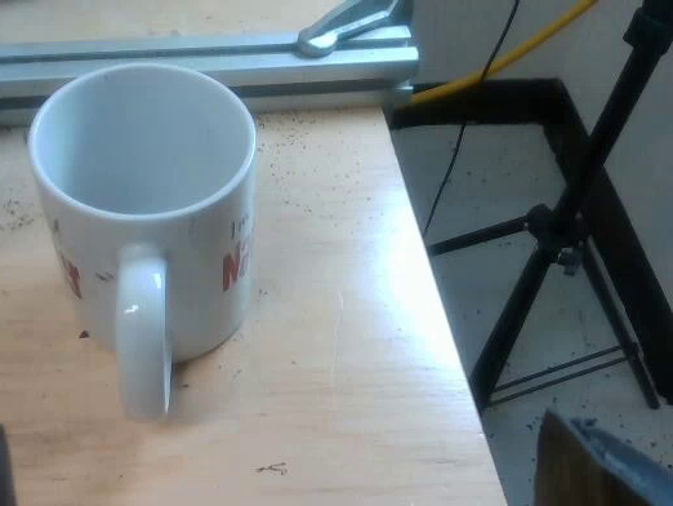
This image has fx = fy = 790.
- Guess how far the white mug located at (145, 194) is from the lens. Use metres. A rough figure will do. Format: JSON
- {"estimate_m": 0.36}
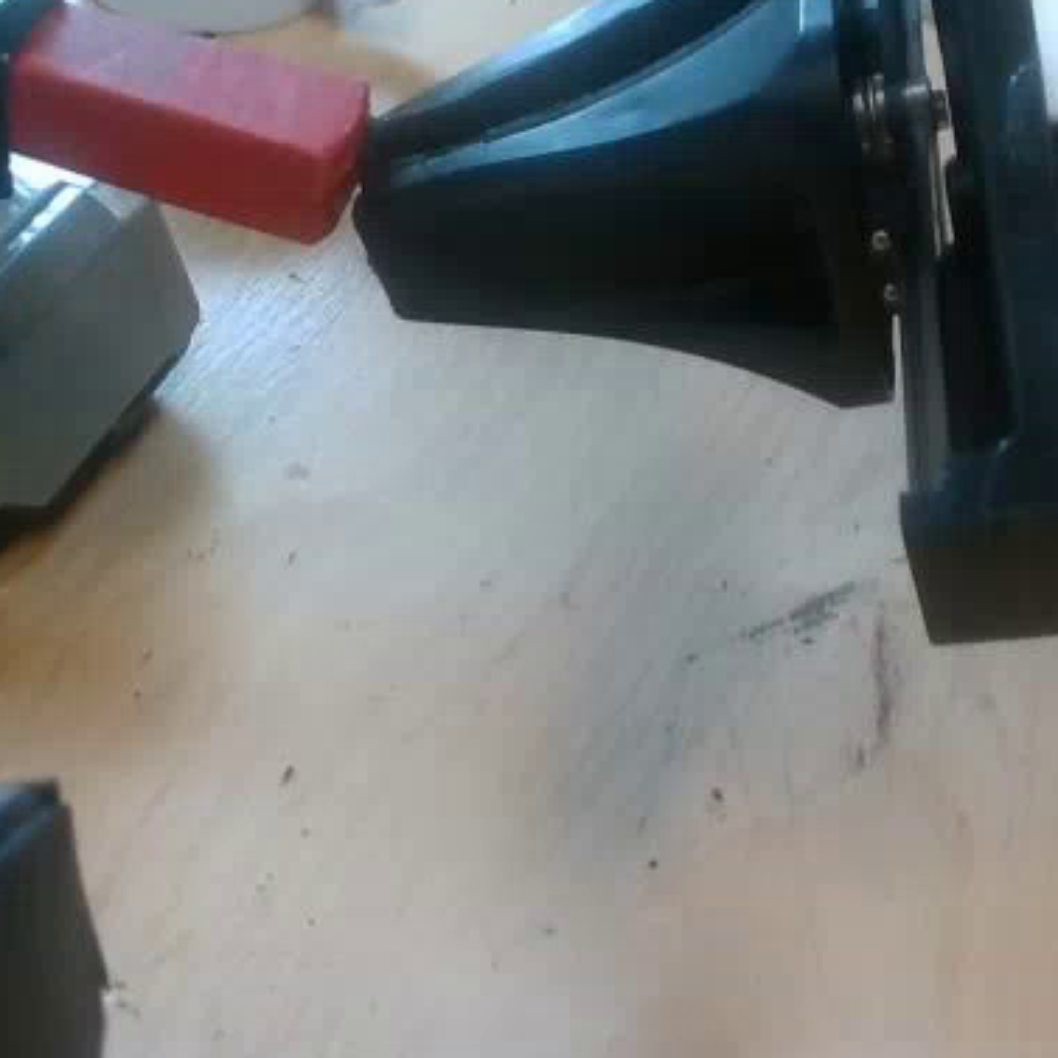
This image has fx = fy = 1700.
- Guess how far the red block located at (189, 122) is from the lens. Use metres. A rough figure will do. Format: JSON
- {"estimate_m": 0.23}
